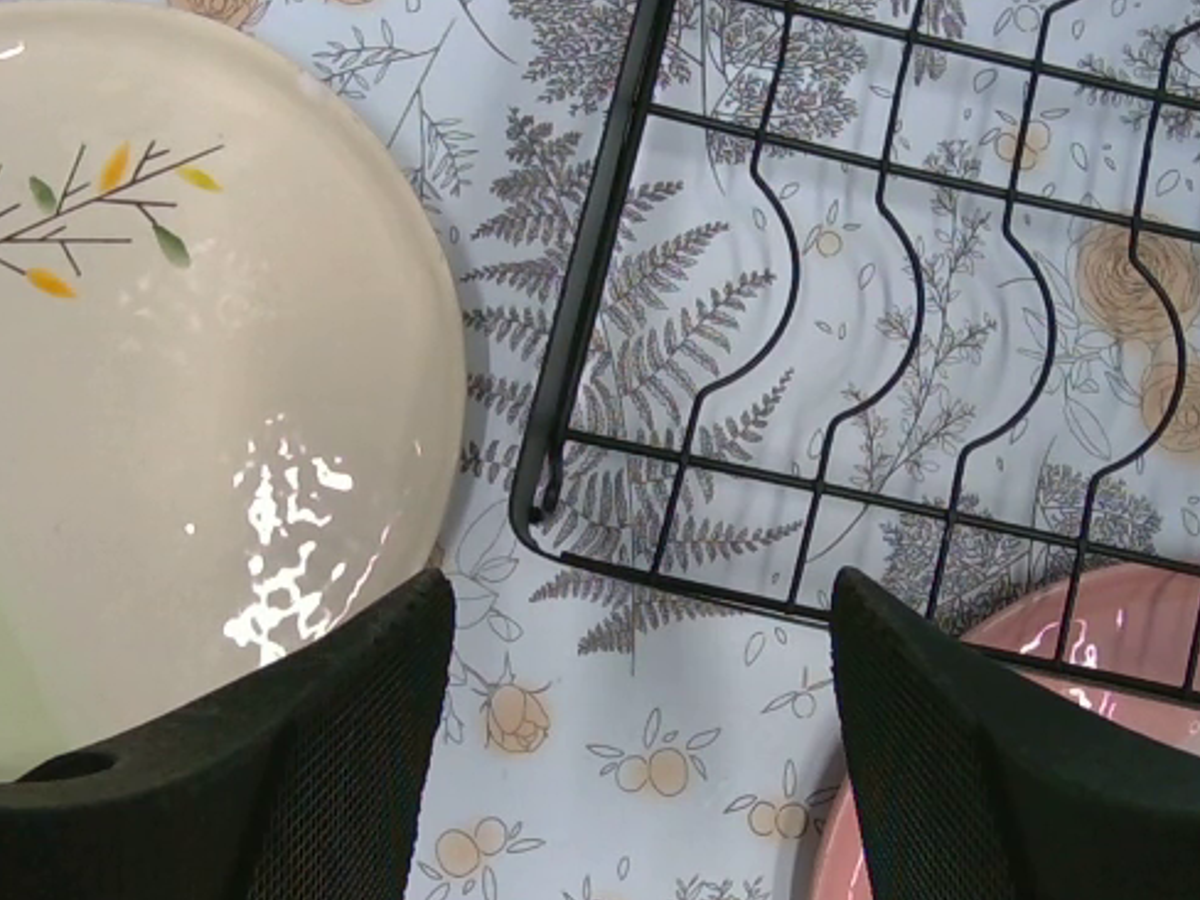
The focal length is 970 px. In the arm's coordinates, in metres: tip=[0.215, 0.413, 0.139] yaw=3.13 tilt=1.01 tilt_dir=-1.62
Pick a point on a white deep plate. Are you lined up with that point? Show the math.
White deep plate: pixel (163, 367)
Spot straight below the gripper: (618, 592)
Offset right in the image ~ -0.124 m
Offset up in the image ~ 0.059 m
Image right, in the arm's axes = (cos(yaw), sin(yaw)) = (cos(3.13), sin(3.13)) = (-1.000, 0.012)
Image up, in the arm's axes = (-sin(yaw), cos(yaw)) = (-0.012, -1.000)
Move = offset right * image right + offset up * image up = -0.124 * (-1.000, 0.012) + 0.059 * (-0.012, -1.000) = (0.123, -0.060) m
New position = tip + move = (0.215, 0.413) + (0.123, -0.060) = (0.338, 0.353) m
Length of the move = sqrt(0.123**2 + (-0.060)**2) = 0.137 m
Lined up (within 0.02 m)? 0.137 >= 0.02, so no
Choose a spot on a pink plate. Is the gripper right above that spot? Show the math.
Pink plate: pixel (1134, 613)
Spot straight below the gripper: (618, 592)
Offset right in the image ~ 0.140 m
Offset up in the image ~ -0.005 m
Image right, in the arm's axes = (cos(yaw), sin(yaw)) = (cos(3.13), sin(3.13)) = (-1.000, 0.012)
Image up, in the arm's axes = (-sin(yaw), cos(yaw)) = (-0.012, -1.000)
Move = offset right * image right + offset up * image up = 0.140 * (-1.000, 0.012) + (-0.005) * (-0.012, -1.000) = (-0.140, 0.007) m
New position = tip + move = (0.215, 0.413) + (-0.140, 0.007) = (0.075, 0.420) m
Length of the move = sqrt((-0.140)**2 + 0.007**2) = 0.140 m
Lined up (within 0.02 m)? 0.140 >= 0.02, so no
